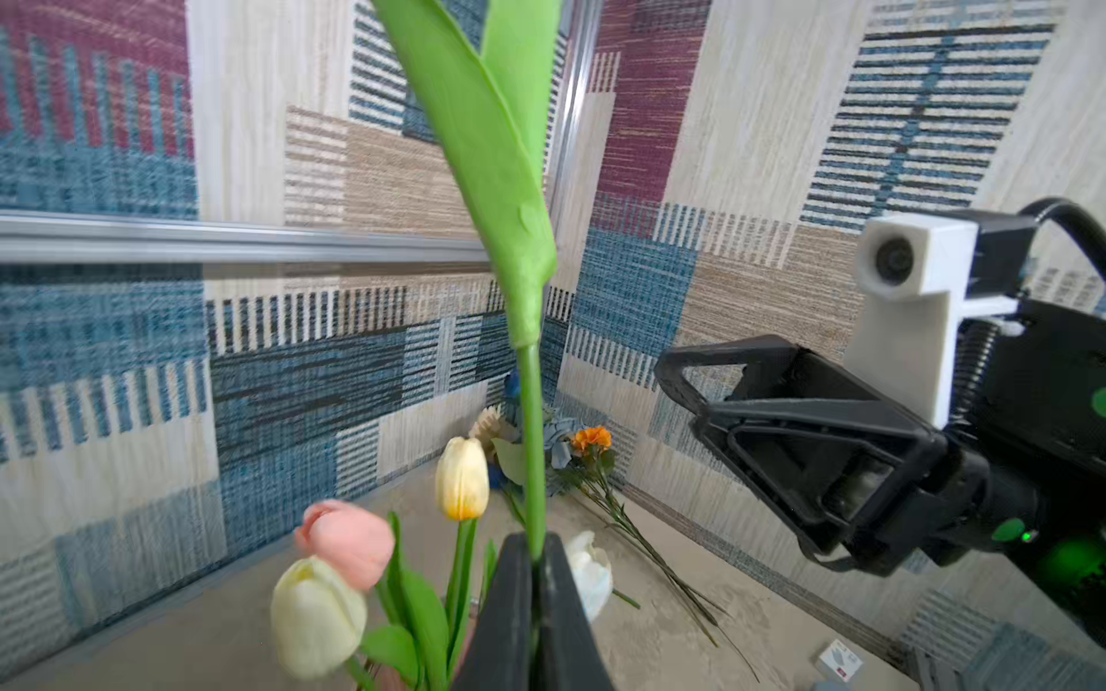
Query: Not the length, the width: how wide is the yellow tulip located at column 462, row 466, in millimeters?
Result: Looks like 31 mm.
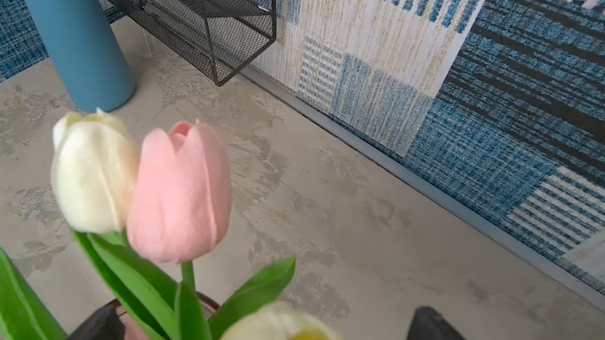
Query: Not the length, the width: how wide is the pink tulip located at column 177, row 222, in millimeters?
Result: Looks like 31 mm.
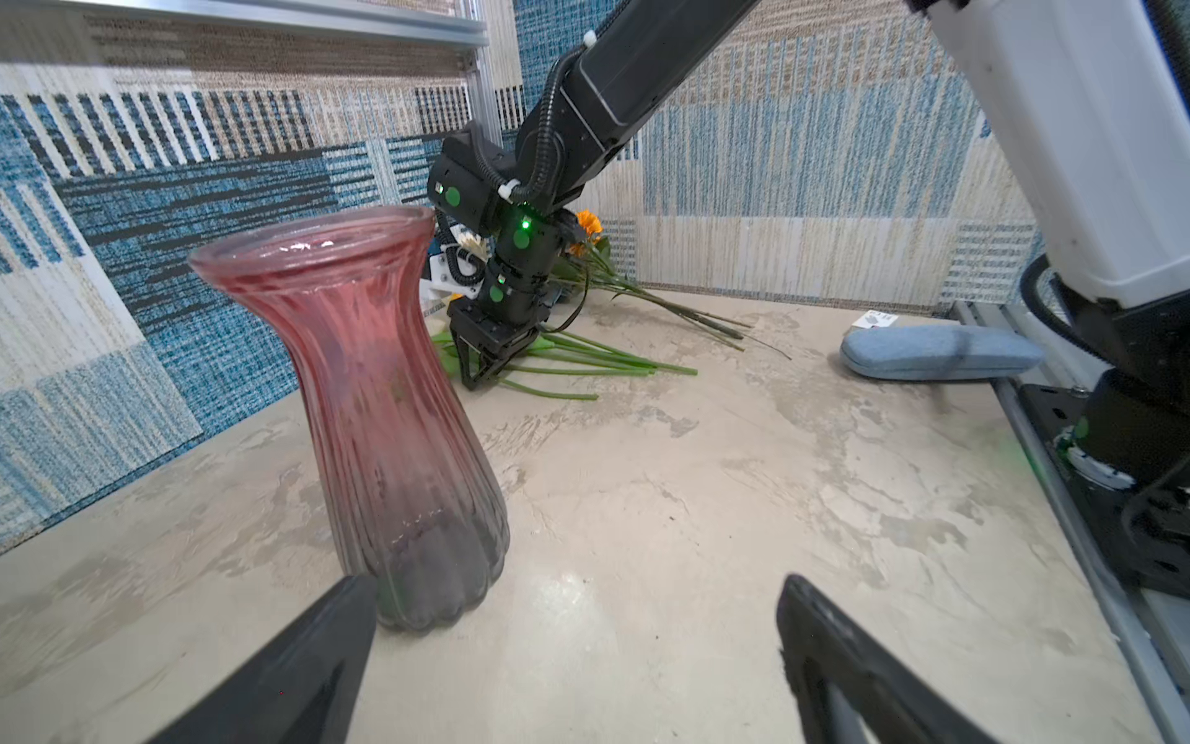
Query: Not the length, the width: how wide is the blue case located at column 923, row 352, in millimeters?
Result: Looks like 55 mm.
